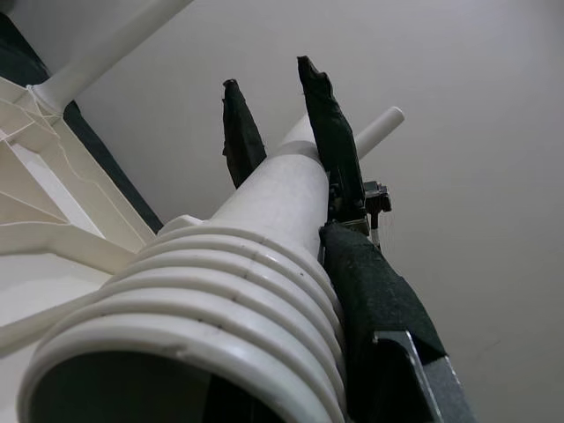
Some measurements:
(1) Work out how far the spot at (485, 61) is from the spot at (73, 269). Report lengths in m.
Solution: 0.733 m
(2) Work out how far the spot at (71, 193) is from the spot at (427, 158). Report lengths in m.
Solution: 0.578 m
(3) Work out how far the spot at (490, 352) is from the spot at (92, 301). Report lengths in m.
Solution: 0.791 m
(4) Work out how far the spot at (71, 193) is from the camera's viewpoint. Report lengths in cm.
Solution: The depth is 36.6 cm.
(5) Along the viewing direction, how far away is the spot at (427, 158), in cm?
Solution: I'd say 66.7 cm.
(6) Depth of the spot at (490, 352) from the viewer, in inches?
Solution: The camera is 26.7 in from the spot at (490, 352).
